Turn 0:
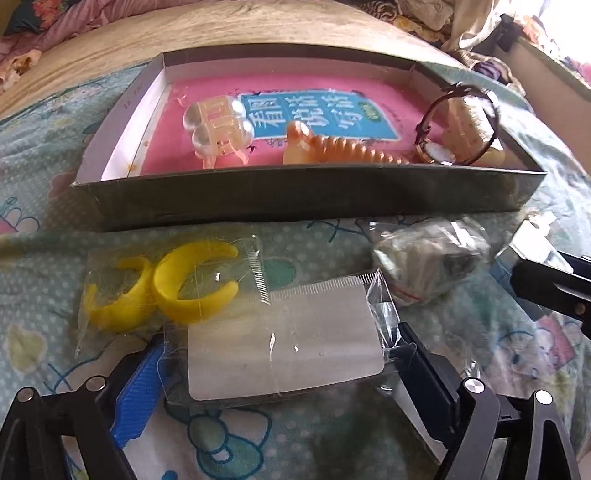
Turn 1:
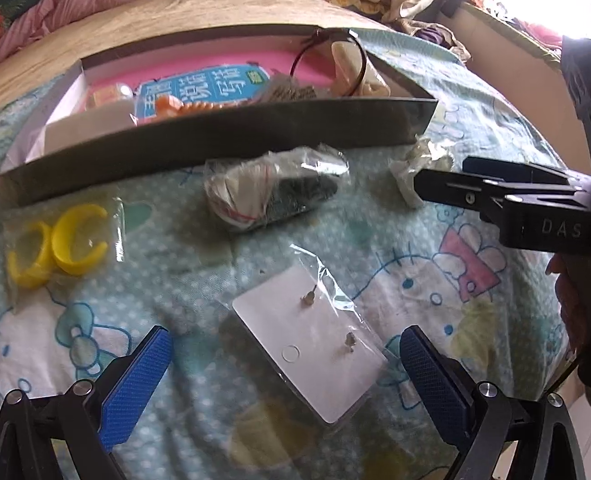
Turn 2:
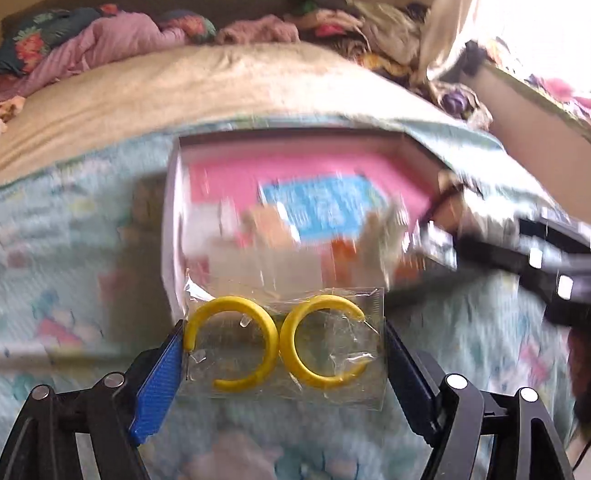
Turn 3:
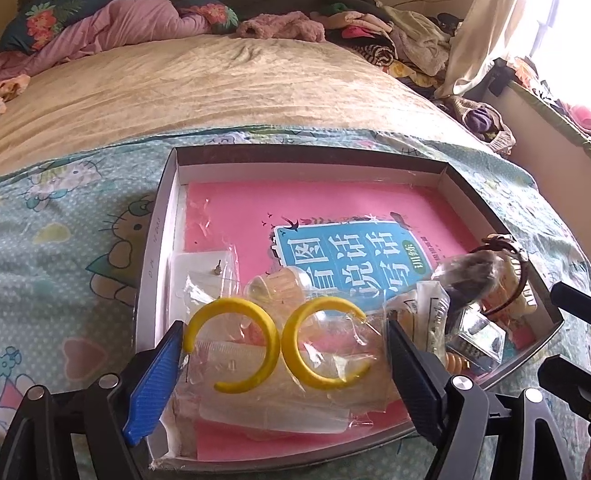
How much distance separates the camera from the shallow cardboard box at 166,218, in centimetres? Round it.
18
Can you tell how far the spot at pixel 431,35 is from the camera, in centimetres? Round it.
120
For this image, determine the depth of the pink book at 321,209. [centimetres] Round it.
24
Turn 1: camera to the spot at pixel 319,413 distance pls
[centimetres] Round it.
9
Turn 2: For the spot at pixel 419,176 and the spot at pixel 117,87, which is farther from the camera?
spot at pixel 117,87
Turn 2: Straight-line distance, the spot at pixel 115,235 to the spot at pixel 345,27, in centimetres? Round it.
166
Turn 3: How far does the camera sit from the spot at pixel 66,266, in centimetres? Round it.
15
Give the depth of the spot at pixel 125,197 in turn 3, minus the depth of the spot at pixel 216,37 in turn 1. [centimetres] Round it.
-5
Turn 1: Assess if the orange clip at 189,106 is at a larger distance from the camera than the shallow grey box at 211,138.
Yes.
